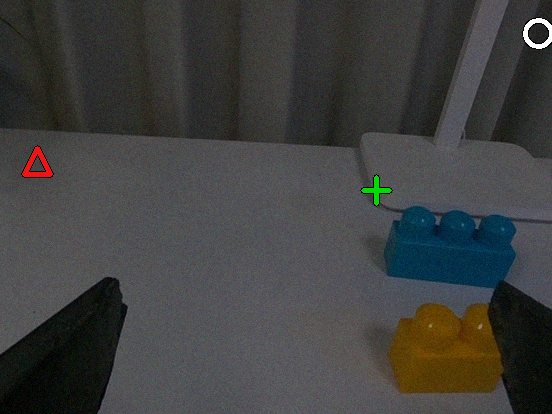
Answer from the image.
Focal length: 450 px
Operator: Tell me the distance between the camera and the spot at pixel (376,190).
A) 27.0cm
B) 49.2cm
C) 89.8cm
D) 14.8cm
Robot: B
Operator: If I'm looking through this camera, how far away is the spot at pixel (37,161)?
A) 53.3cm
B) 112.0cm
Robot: A
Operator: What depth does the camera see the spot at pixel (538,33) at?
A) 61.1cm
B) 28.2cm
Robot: A
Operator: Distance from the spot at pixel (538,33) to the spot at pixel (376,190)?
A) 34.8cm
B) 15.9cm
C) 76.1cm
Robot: A
